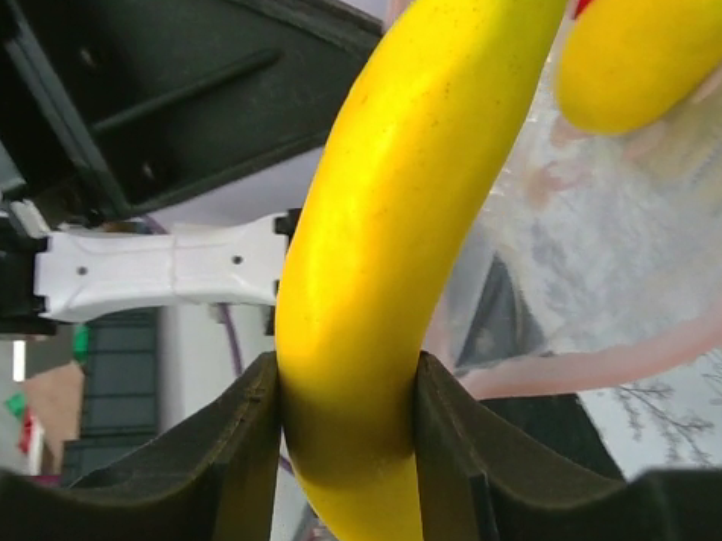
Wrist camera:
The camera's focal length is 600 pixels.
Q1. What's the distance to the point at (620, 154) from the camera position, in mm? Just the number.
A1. 336

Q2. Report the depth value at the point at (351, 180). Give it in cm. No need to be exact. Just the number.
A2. 11

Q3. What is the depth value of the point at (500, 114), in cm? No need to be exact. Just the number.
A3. 11

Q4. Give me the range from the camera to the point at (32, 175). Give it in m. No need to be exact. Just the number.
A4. 0.14

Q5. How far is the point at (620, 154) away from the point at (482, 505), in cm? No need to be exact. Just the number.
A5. 31

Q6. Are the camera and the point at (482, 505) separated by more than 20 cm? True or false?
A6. false

